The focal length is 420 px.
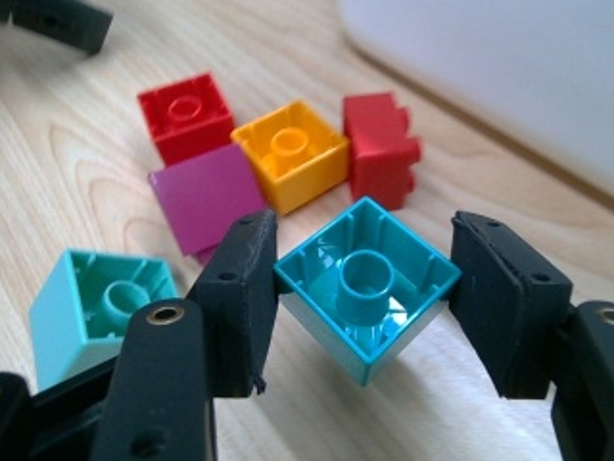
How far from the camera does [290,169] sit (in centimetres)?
15.4

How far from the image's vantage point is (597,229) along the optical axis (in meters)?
0.147

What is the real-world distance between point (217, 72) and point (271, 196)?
101 mm

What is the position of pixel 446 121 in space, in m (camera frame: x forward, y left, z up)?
(0.185, -0.063, 0.049)

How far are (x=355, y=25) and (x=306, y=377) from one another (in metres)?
0.161

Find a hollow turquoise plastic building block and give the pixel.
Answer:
(367, 289)

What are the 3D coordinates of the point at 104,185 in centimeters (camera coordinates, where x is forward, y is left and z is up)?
(17.7, 8.3, 1.9)

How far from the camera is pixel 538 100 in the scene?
0.144 metres

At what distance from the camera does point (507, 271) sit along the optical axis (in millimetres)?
74

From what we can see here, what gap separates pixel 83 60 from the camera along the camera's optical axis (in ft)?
0.760

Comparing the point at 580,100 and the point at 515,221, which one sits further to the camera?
the point at 515,221

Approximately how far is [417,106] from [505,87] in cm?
4.7

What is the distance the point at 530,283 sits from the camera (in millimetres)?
68

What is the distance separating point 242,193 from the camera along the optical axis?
14.1 cm

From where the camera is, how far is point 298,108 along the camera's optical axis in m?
0.163

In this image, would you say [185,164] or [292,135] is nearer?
[185,164]

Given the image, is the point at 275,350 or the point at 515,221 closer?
the point at 275,350
